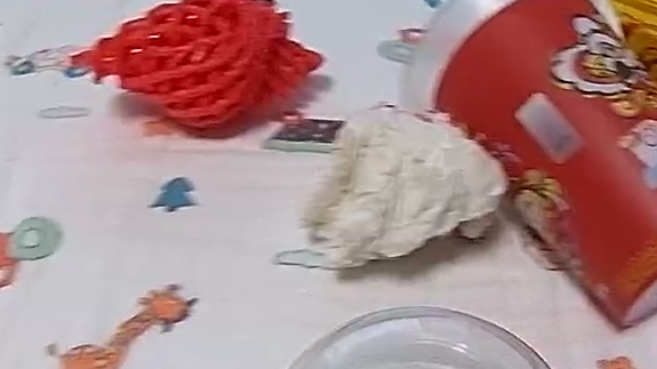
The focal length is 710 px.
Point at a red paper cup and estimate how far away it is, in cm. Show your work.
Pixel: (525, 59)
Endpoints: (512, 199), (646, 73)
Span in pixels = √((646 − 512)² + (199 − 73)²) = 184 px
True span ≈ 6.2 cm
Depth = focal length × true span ÷ span in pixels = 710 × 6.2 ÷ 184 = 23.9 cm
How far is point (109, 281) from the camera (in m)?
0.222
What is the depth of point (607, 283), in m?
0.215
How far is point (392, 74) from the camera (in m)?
0.328
